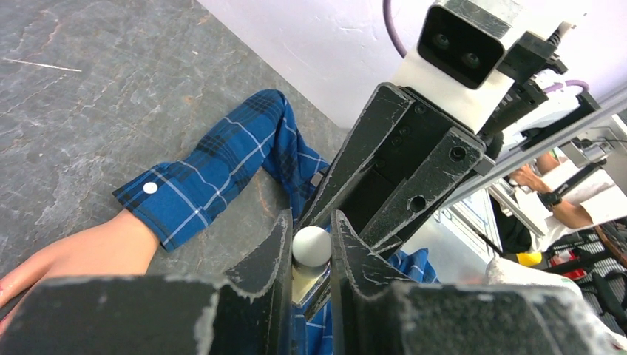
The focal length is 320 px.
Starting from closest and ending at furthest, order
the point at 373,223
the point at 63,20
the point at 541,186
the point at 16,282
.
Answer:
the point at 373,223, the point at 16,282, the point at 63,20, the point at 541,186

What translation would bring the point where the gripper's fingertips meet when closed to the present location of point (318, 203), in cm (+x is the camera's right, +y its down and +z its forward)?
(0.2, -0.6, 2.0)

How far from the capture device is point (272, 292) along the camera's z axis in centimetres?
6.3

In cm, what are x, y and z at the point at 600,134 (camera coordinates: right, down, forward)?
(71.8, -11.0, 80.5)

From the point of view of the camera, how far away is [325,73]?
0.719 m

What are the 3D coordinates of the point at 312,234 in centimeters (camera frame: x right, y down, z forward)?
(-0.2, 2.1, 12.2)

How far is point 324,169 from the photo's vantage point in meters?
0.484

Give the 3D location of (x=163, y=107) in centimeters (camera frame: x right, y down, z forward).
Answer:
(-22.1, -10.0, 45.1)

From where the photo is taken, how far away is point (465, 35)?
0.497ft

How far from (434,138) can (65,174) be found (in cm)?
35.6

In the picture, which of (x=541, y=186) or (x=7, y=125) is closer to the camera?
(x=7, y=125)

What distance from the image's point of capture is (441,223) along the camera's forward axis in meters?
0.804

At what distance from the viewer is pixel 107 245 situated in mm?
279

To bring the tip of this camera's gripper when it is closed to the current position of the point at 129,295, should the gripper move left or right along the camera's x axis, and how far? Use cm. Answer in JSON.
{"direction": "left", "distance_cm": 1.8}

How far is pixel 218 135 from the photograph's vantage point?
1.405 feet

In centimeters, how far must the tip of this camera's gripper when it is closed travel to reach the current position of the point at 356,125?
6.1

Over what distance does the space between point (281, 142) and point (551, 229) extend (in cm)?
137.1

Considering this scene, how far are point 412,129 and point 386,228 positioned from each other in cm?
6.0

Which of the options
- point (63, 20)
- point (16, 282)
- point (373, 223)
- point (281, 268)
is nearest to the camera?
point (281, 268)

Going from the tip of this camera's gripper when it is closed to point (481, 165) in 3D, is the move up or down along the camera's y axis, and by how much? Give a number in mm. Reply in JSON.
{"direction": "up", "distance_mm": 26}

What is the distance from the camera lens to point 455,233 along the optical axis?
32.53 inches

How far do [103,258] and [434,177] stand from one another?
275mm

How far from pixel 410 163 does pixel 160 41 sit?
50.7 cm

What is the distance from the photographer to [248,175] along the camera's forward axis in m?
0.451

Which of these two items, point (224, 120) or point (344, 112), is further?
point (344, 112)

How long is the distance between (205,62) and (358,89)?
0.330 metres

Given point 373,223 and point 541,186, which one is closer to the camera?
point 373,223
